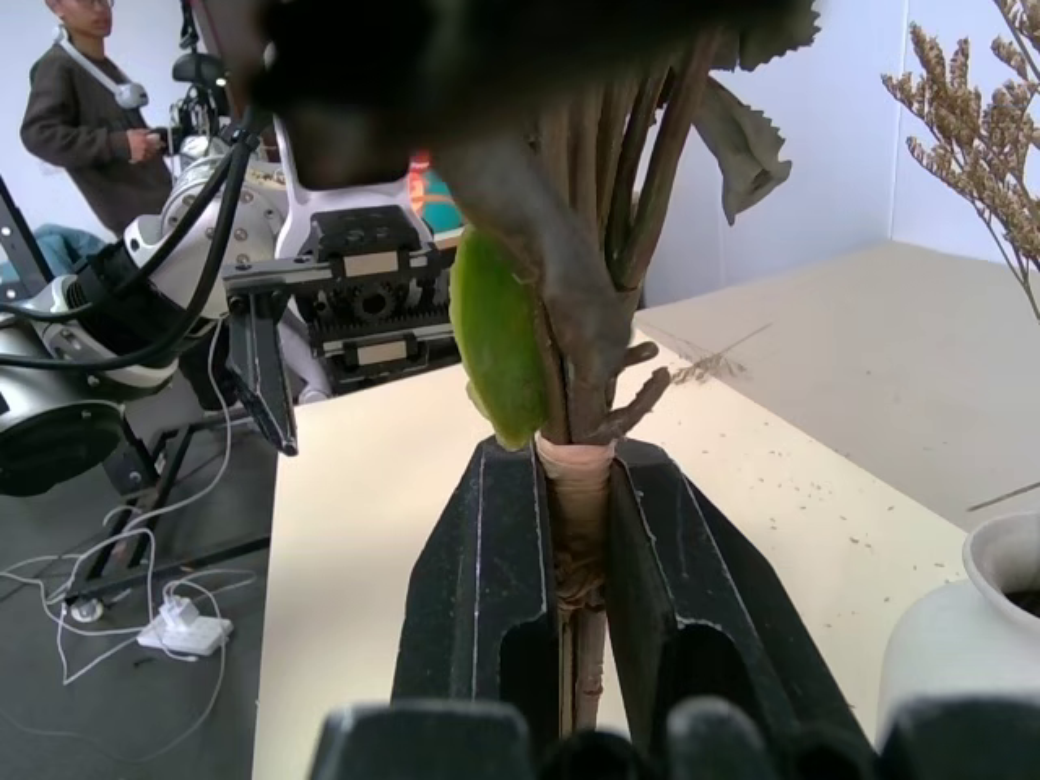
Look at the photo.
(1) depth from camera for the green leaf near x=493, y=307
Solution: Around 2.8 inches.
